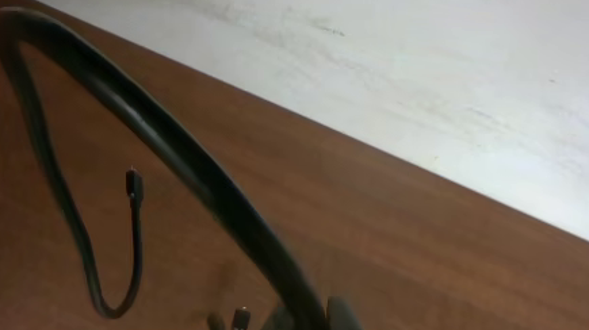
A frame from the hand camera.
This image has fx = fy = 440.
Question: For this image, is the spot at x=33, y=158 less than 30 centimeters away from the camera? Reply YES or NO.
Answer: NO

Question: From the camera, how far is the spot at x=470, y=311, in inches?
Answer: It's roughly 20 inches from the lens.

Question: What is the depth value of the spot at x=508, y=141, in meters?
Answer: The camera is 0.48 meters from the spot at x=508, y=141.

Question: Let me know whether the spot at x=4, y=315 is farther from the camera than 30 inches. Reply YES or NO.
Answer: NO

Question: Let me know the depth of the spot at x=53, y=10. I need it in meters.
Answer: Around 0.62 meters.

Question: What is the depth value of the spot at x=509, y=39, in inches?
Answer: Close to 14 inches.

